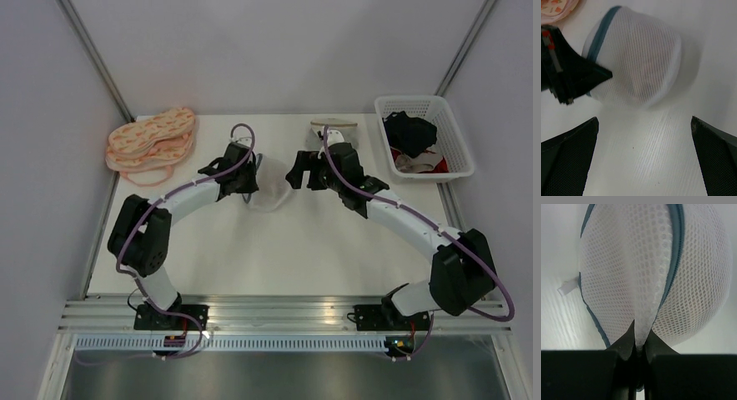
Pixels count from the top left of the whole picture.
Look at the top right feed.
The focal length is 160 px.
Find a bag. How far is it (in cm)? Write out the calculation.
Position in the image: (638, 57)
Edge pixels: (585, 43), (676, 78)
Apparent span = √((676 − 585)² + (78 − 43)²) = 97 px
True span ≈ 16.4 cm
Depth = focal length × true span / apparent span = 160 × 16.4 / 97 = 27.1 cm
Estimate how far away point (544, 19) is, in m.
0.460
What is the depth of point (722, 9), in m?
0.297
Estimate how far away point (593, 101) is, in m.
0.392
